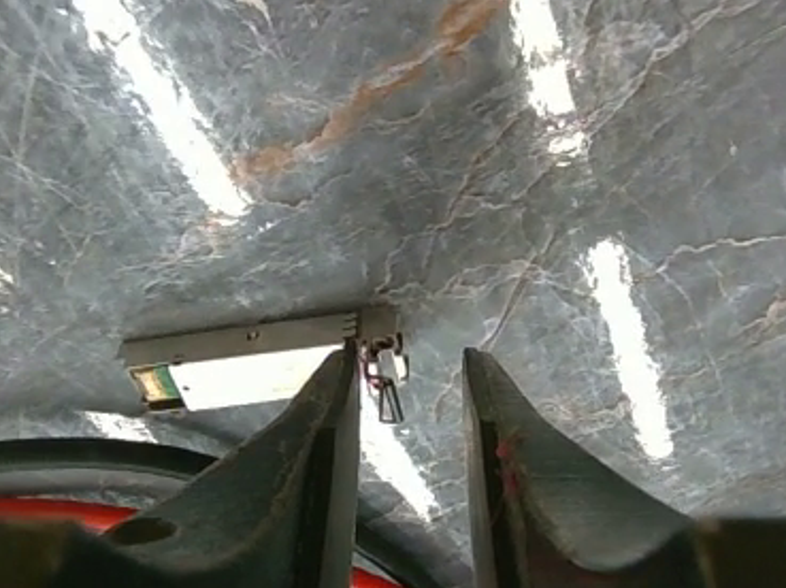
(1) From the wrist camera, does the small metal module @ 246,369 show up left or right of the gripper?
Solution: left
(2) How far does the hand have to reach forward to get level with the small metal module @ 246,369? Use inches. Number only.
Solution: 0.3
